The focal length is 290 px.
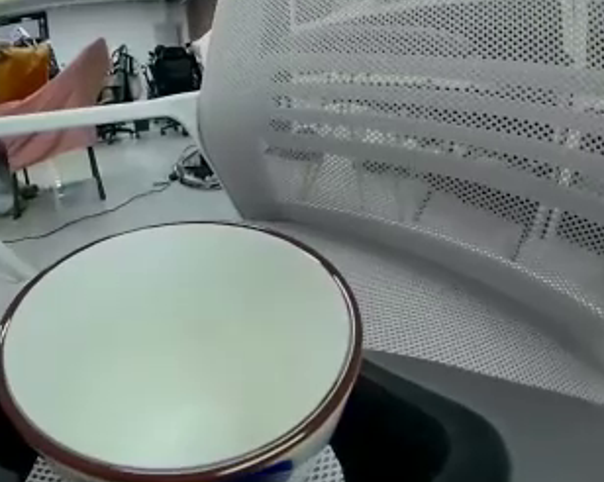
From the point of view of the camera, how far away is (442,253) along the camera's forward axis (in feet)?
0.819

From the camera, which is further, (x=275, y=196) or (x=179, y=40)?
(x=179, y=40)

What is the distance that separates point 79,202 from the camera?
1.245 meters

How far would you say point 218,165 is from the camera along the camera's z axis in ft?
0.988

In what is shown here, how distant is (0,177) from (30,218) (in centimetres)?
29.1

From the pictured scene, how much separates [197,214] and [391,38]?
1.164 meters

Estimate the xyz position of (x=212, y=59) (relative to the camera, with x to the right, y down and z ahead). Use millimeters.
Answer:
(-74, -173, 243)

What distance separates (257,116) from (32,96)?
1.406 m

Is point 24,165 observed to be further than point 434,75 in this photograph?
Yes

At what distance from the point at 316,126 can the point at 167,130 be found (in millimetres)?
3837

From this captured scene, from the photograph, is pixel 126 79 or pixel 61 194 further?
pixel 126 79

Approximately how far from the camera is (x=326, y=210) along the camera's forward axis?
290 millimetres

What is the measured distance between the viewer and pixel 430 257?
10.12 inches

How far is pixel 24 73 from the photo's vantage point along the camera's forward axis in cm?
79.1

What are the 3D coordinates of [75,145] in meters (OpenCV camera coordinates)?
(-1.122, -0.480, 1.148)

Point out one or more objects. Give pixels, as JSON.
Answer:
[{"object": "cup", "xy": [175, 349]}]

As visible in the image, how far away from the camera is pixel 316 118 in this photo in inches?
9.55

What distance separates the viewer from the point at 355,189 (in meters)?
0.263
